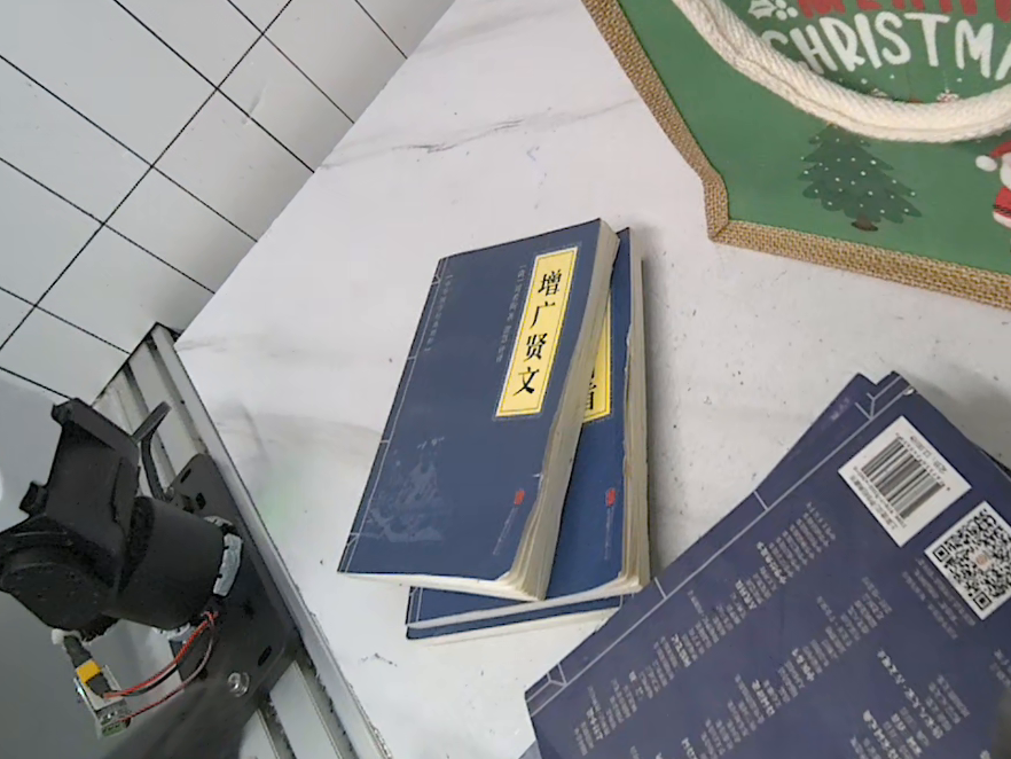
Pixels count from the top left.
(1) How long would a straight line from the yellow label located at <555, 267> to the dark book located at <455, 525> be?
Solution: Around 13.6 cm
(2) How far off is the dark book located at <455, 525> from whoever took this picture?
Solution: Around 36.7 cm
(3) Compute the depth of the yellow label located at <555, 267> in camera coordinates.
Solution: Around 42.4 cm
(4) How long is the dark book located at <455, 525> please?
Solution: Around 18.4 cm
